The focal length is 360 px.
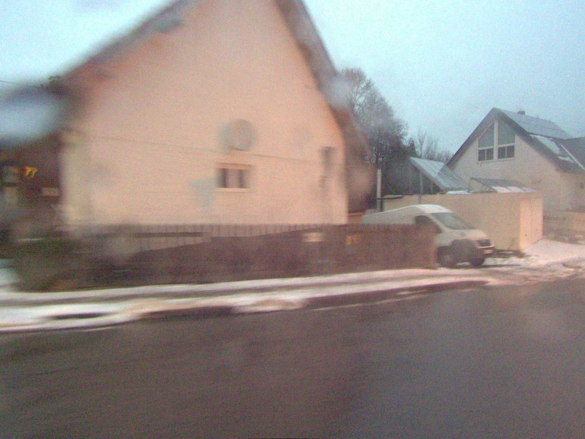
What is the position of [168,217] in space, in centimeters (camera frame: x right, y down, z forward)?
(-294, -4, 849)

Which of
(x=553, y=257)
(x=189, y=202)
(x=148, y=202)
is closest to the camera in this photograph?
(x=148, y=202)

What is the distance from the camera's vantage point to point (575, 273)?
10964mm

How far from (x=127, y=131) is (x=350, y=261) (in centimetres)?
595

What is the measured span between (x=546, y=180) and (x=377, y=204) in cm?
1914

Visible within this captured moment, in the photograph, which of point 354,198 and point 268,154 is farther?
point 354,198

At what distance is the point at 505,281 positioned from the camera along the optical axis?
9.45m

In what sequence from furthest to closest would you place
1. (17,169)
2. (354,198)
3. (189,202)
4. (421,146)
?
1. (421,146)
2. (354,198)
3. (17,169)
4. (189,202)

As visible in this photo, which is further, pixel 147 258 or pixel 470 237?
pixel 470 237

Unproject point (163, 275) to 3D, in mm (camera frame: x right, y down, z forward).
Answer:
(-2660, 1108, 7362)

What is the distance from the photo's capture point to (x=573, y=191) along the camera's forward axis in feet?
102

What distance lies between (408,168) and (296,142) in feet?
37.1

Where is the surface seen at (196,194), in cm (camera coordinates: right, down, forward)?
(-243, -60, 907)

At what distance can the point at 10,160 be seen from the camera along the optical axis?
10.3 meters

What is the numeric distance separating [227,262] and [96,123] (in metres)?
3.80

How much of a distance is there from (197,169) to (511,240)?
13.0 m

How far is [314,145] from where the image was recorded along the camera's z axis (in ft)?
42.8

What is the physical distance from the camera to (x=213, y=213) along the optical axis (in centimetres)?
949

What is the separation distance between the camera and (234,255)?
783 centimetres

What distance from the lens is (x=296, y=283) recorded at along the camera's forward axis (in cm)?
804

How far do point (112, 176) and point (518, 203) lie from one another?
15.0 metres

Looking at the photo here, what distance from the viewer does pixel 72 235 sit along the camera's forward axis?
7.02 m

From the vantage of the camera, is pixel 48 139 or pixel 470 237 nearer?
pixel 48 139
